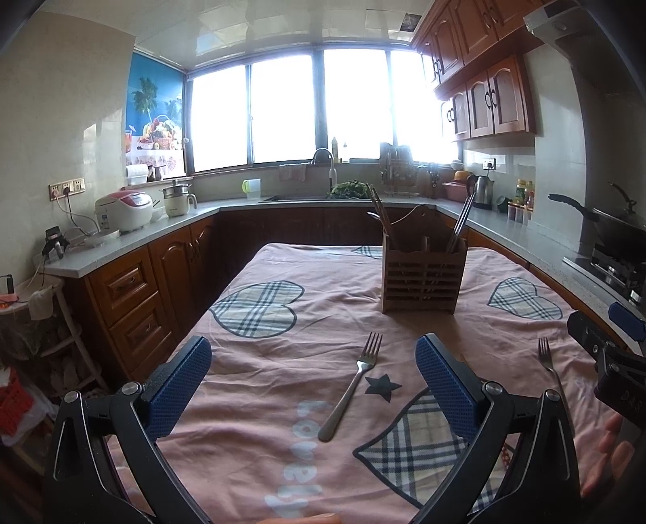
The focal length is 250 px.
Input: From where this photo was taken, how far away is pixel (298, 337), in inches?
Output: I'd estimate 14.3 in.
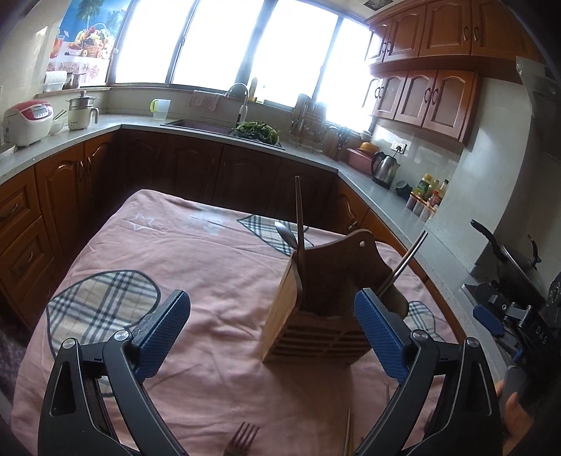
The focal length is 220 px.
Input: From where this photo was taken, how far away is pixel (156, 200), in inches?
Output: I'd estimate 18.6 in.
